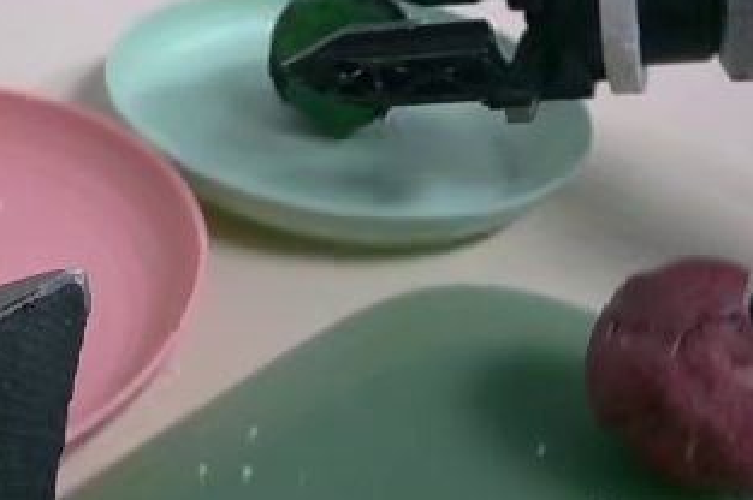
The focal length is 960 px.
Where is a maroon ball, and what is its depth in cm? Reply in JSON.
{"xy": [679, 383], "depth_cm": 22.1}
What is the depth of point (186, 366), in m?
0.267
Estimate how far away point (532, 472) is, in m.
0.248
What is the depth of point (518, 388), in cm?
27.4
